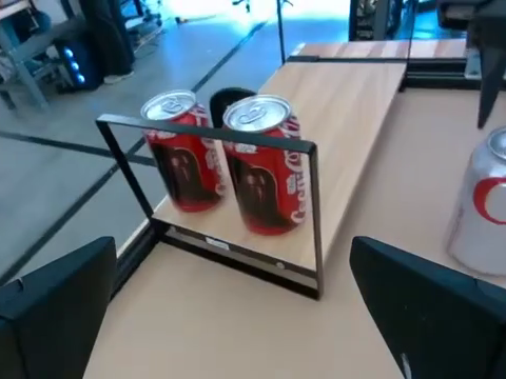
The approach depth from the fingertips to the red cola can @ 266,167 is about 16 cm.
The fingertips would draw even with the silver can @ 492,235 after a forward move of 14 cm.
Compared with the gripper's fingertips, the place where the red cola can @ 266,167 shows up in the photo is higher.
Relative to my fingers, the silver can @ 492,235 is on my right.
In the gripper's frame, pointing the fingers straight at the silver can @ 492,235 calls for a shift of 22 cm to the right and 7 cm down.
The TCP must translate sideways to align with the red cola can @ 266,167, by 4 cm to the right.
